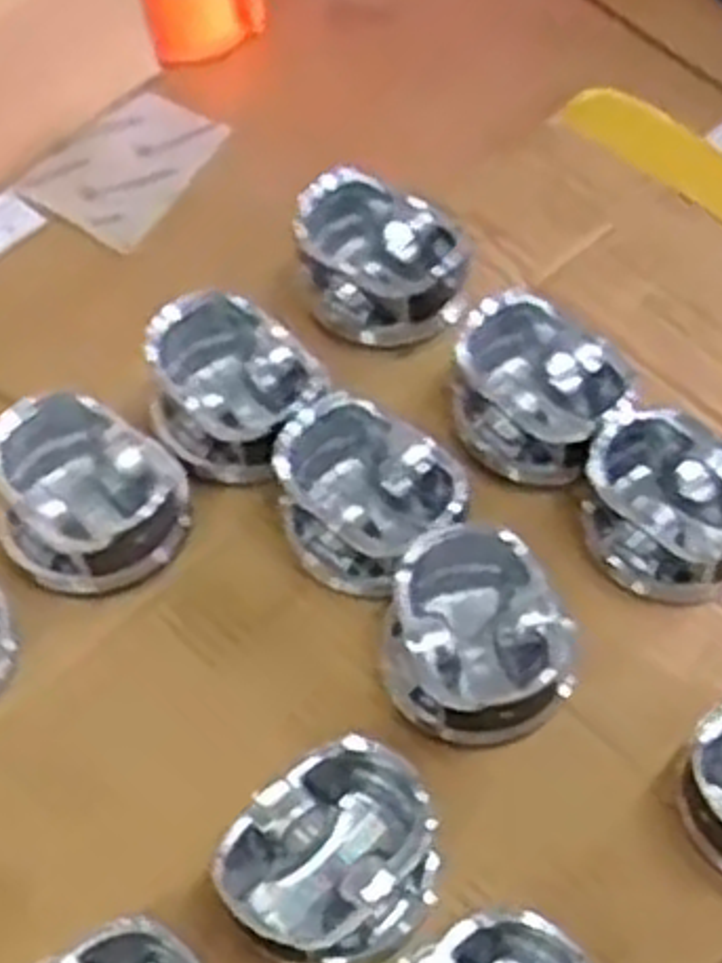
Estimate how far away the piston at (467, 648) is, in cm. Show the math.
Edge pixels: (475, 523), (475, 746)
Actual size ≈ 9.8 cm
Size in pixels = 746 − 523 = 223 px
Focal length ≈ 1340 px
Distance from the camera = focal length × actual size ÷ size in pixels = 1340 × 9.8 ÷ 223 = 58.9 cm
